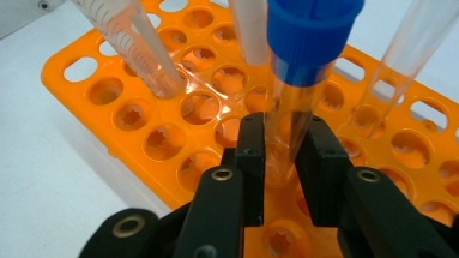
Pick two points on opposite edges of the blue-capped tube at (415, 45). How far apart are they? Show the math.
Real size: about 1.4 cm
Edge pixels: (397, 32), (430, 56)
Size in pixels = sqrt((430 - 397)^2 + (56 - 32)^2) = 41 px
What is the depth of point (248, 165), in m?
0.073
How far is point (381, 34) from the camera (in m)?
0.216
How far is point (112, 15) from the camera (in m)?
0.076
